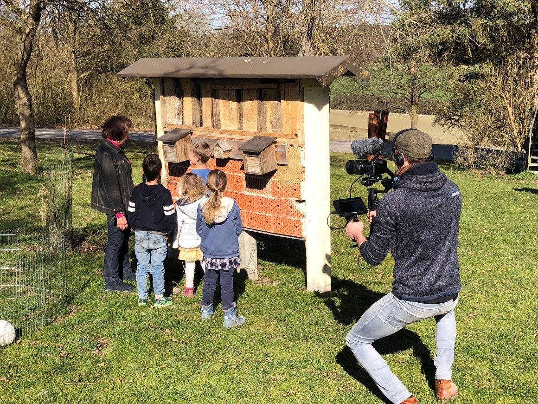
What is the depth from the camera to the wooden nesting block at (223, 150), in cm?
575.4
